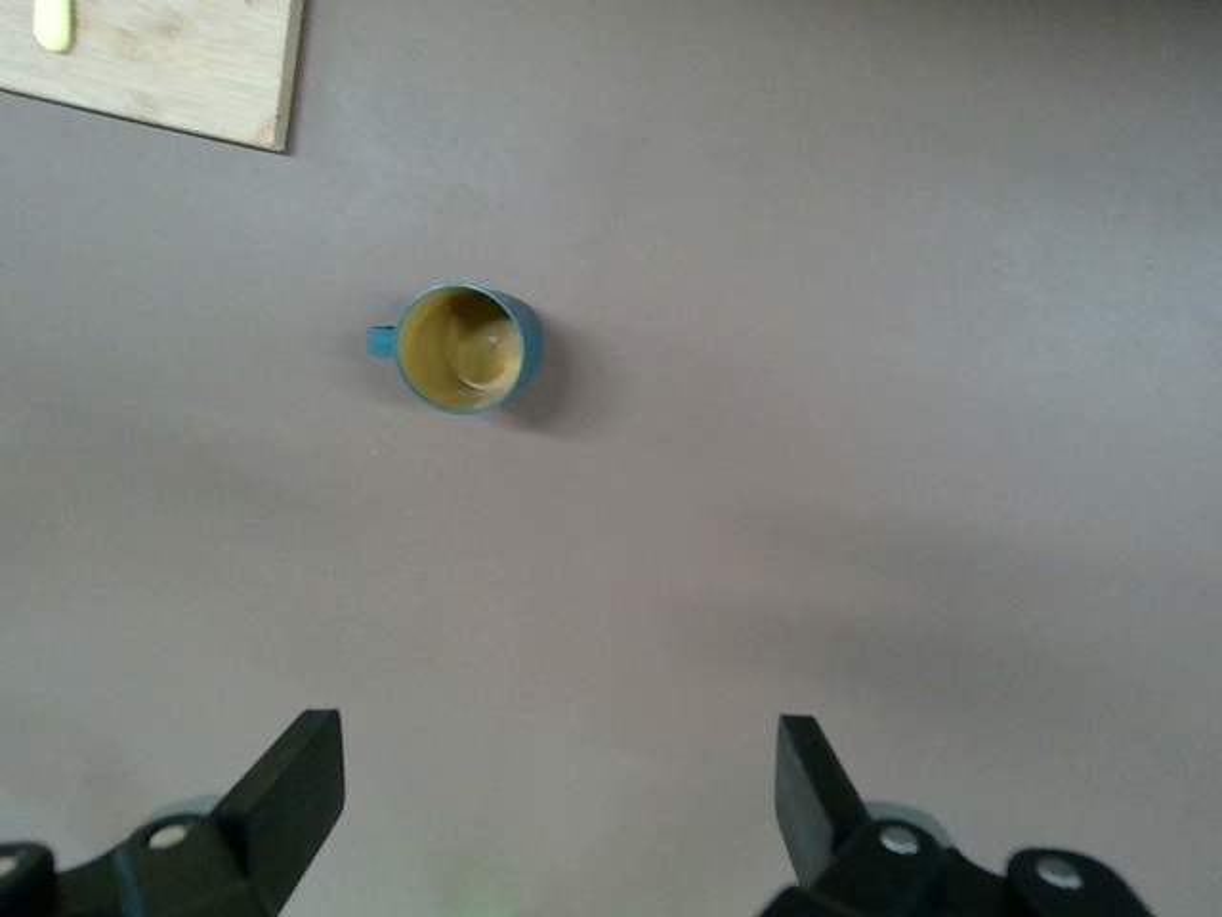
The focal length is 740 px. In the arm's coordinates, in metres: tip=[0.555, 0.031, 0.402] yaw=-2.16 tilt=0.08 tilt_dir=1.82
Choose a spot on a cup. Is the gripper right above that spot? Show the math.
Cup: at (464, 342)
Going straight down, the gripper lands at: (626, 445)
Offset right in the image ≈ -0.120 m
Offset up in the image ≈ 0.079 m
Image right, in the arm's axes = (cos(yaw), sin(yaw)) = (cos(-2.16), sin(-2.16)) = (-0.556, -0.831)
Image up, in the arm's axes = (-sin(yaw), cos(yaw)) = (0.831, -0.556)
Move = offset right × image right + offset up × image up = -0.120 × (-0.556, -0.831) + 0.079 × (0.831, -0.556) = (0.132, 0.056) m
Target = tip + move = (0.555, 0.031) + (0.132, 0.056) = (0.687, 0.087) m
Distance to move = √(0.132² + 0.056²) = 0.143 m
Lined up (within 0.02 m)? 0.143 ≥ 0.02, so no
